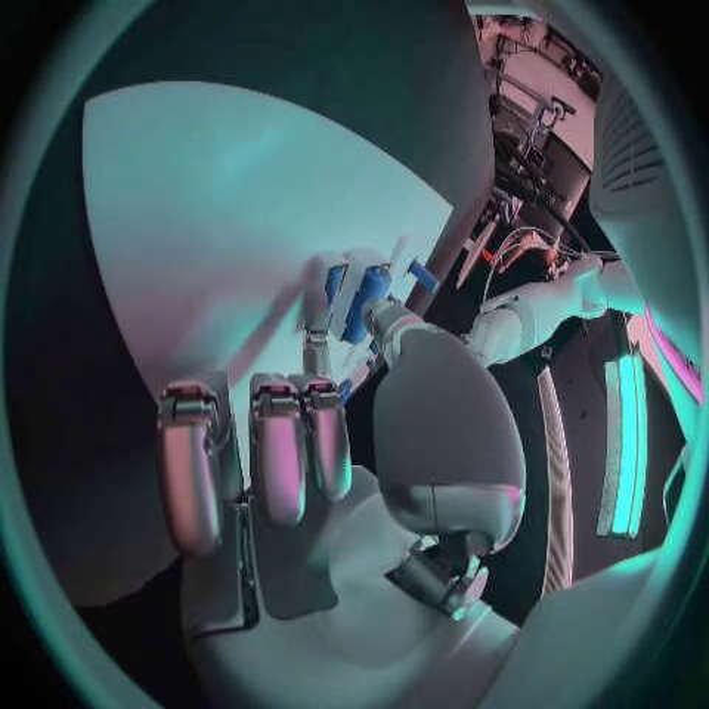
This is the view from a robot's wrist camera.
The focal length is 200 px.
what's the real distance the surface at (318, 279) to the surface at (324, 279)
Answer: 0.2 in
Camera distance of the surface at (284, 144)?
[A] 1.2 in
[B] 2.6 in
Answer: B
Give the 3D distance separating the surface at (417, 191) and the surface at (282, 364).
[A] 4.1 in
[B] 7.3 in
Answer: B
Need depth of the surface at (417, 191) from the camera.
[A] 2.7 in
[B] 4.2 in
[C] 10.1 in
[D] 6.5 in
Answer: D
When you look at this picture and think about how far things are from the camera, which would you say is nearer, the surface at (282, 364) or the surface at (362, 362)?
[A] the surface at (362, 362)
[B] the surface at (282, 364)
Answer: B
depth from camera for the surface at (324, 279)
[A] 7.7 in
[B] 5.2 in
[C] 11.5 in
[D] 3.5 in
Answer: B
